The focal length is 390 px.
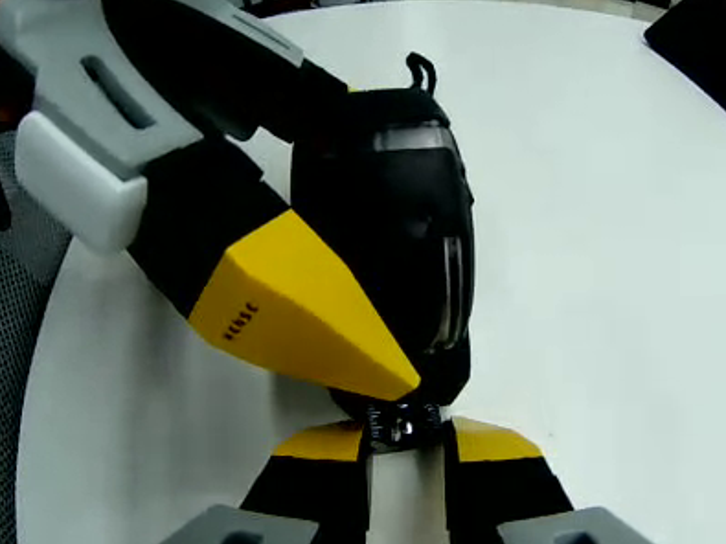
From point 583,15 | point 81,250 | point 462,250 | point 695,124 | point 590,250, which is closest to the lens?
point 462,250

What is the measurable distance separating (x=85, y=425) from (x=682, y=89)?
1.699 feet

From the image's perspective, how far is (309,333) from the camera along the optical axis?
0.08 m

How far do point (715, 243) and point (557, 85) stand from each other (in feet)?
0.56

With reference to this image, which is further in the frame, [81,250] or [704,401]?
[81,250]

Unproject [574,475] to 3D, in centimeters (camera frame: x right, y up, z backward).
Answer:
(7.0, -7.2, -10.7)

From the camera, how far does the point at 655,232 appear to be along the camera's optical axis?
0.16 metres

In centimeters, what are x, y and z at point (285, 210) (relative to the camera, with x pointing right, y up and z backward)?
(-1.6, 1.3, -8.1)

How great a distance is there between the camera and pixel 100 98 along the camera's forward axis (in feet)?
0.21

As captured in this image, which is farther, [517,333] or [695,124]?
[695,124]

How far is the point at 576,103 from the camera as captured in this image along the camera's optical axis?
0.768 feet

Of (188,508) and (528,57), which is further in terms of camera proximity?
(528,57)

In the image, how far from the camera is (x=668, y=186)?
181 mm

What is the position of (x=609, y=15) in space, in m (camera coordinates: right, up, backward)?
(0.344, 0.359, -0.380)

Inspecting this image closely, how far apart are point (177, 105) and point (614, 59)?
397 millimetres

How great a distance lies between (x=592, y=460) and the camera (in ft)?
0.36

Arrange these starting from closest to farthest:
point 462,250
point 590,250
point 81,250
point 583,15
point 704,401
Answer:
point 462,250 < point 704,401 < point 590,250 < point 81,250 < point 583,15

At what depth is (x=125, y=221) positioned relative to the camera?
6.9 centimetres

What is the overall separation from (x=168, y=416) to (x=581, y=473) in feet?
0.50

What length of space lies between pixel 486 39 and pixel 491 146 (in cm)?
17.9

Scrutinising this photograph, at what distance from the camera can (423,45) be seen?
0.30 metres

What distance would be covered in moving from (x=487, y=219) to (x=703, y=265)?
0.406 ft

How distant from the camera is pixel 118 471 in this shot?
0.12 meters
